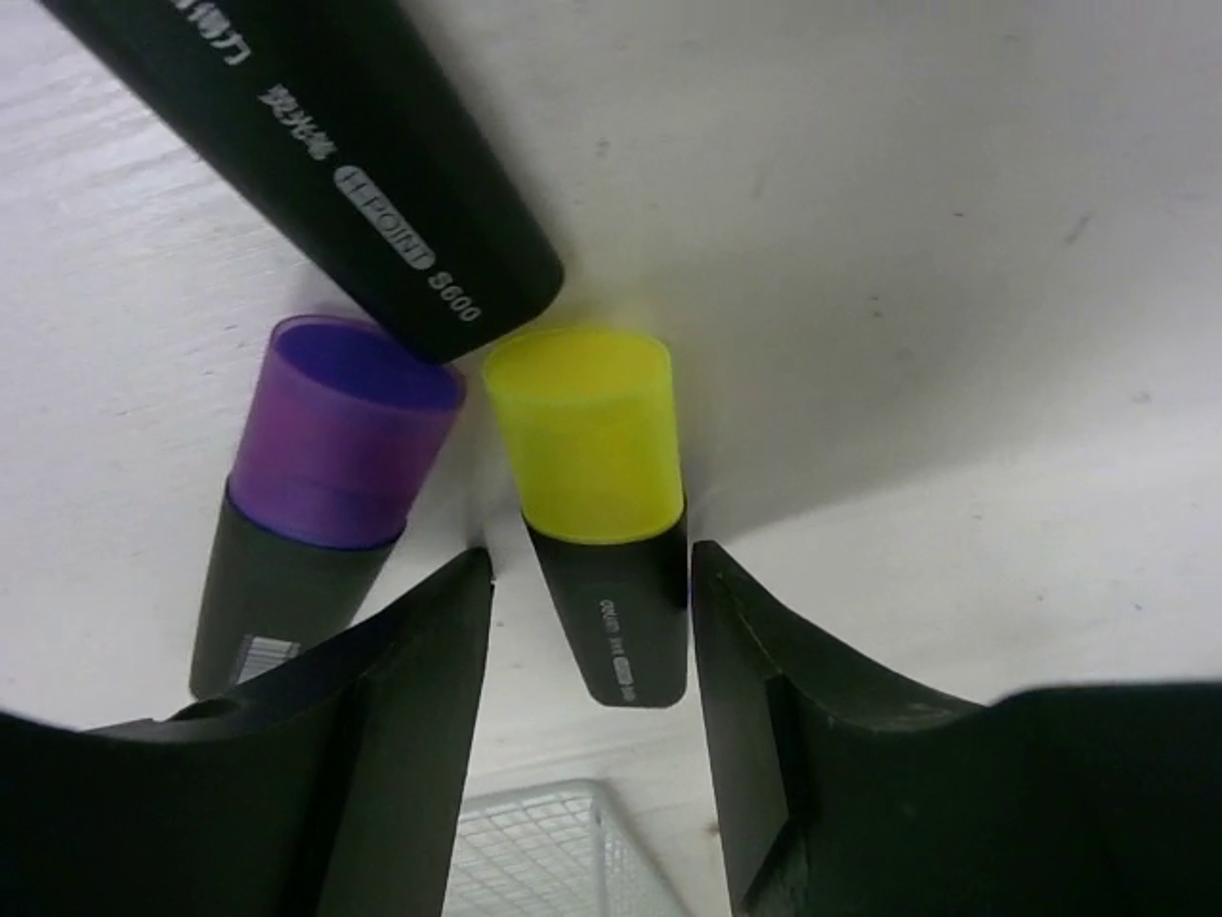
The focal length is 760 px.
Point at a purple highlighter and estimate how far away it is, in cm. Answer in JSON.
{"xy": [350, 421], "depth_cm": 9.8}
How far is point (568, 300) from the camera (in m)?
0.106
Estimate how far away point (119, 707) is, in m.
0.177
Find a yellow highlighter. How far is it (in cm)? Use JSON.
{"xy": [583, 396], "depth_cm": 10.3}
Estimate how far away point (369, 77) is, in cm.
7.1
